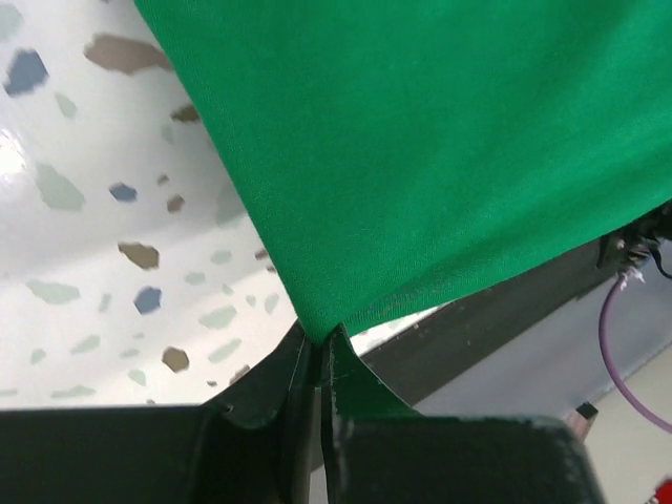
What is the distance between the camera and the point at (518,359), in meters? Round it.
0.47 meters
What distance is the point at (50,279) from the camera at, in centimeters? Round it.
17 centimeters
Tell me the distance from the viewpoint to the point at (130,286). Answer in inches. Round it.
7 inches
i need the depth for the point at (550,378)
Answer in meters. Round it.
0.57 meters
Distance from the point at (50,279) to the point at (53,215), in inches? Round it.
1 inch
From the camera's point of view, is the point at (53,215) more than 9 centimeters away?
Yes
